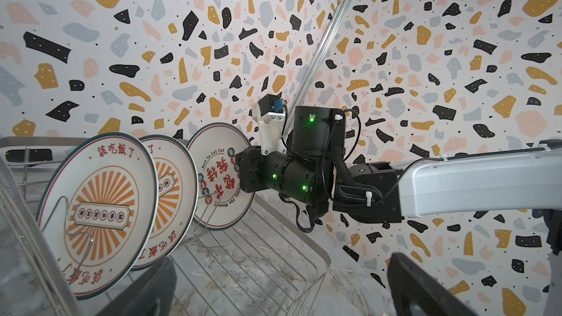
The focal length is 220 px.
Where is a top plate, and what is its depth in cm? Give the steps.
Position in the image: (218, 141)
Edge pixels: (216, 123), (226, 227)
Apparent size = √((226 - 216)² + (227 - 123)²) = 104 px
Physical size ≈ 19.4 cm
Depth = focal length · physical size / apparent size = 220 · 19.4 / 104 = 41.0 cm
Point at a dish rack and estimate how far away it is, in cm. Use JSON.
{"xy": [251, 270], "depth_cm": 42.5}
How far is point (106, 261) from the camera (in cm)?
24.6
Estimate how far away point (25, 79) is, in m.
0.357
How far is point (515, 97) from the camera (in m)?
0.570
